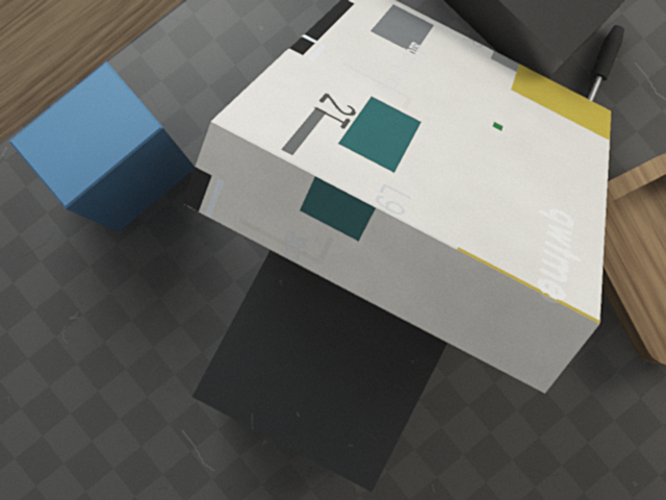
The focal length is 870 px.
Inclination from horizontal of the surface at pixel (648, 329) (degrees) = 0
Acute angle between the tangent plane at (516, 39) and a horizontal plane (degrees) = 90
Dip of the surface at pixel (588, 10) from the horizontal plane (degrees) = 0
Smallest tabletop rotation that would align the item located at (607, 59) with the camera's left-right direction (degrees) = 67
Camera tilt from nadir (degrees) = 5
